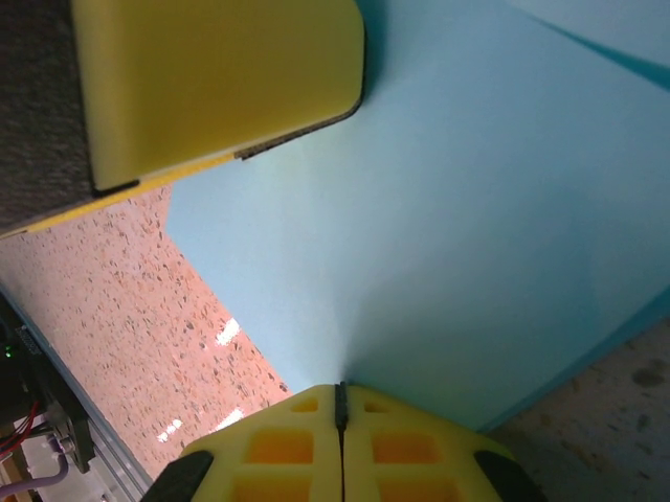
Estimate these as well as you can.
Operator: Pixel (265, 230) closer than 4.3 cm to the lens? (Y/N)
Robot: N
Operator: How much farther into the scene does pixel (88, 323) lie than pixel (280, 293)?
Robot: 12.1 cm
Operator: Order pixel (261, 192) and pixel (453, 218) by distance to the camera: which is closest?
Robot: pixel (453, 218)
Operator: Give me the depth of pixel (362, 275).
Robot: 8.0 cm
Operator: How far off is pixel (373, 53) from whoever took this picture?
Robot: 6.5 cm
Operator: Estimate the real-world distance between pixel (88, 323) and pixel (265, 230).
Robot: 17.7 cm
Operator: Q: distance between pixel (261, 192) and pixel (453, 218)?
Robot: 4.6 cm
